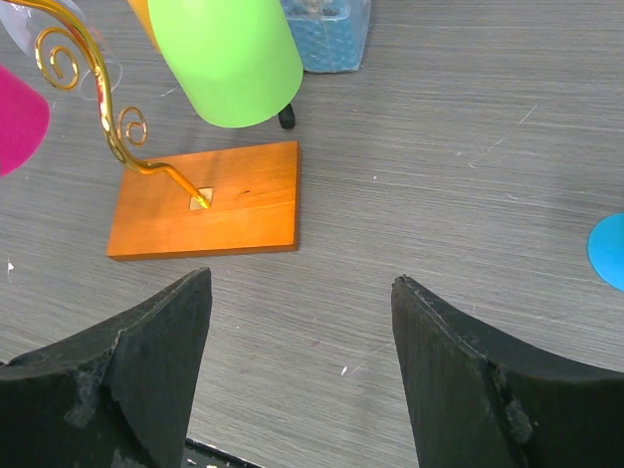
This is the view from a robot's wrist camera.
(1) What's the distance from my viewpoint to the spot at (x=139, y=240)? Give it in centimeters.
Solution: 46.1 cm.
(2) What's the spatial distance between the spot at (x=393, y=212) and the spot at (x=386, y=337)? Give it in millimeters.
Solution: 122 mm.
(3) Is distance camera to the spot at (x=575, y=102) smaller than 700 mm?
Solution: Yep.
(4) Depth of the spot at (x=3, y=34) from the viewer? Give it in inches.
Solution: 28.1 in.
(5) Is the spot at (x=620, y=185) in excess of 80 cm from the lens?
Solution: Nope.
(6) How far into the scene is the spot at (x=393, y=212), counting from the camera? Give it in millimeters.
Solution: 429 mm.
